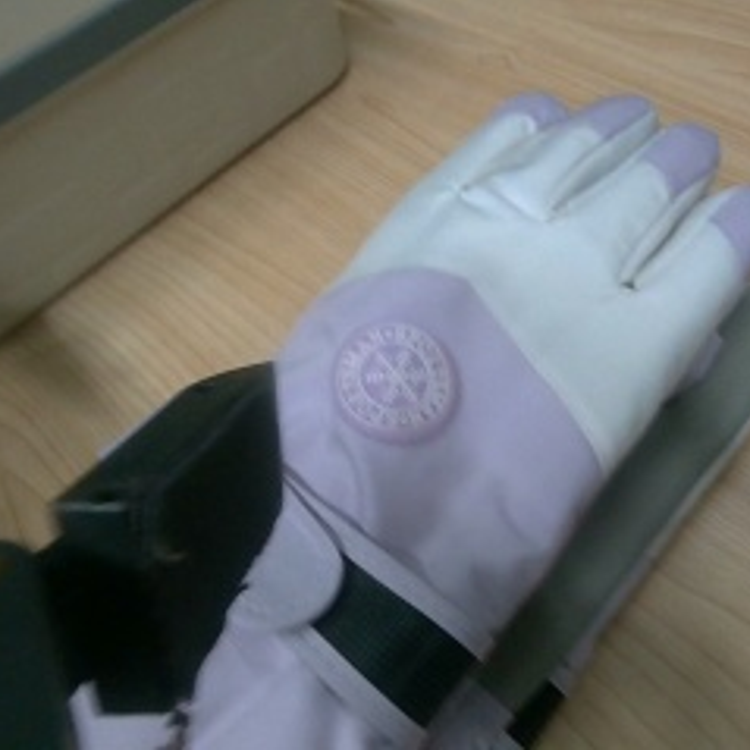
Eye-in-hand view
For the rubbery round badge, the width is 1in.
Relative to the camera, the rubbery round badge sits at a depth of 6in.
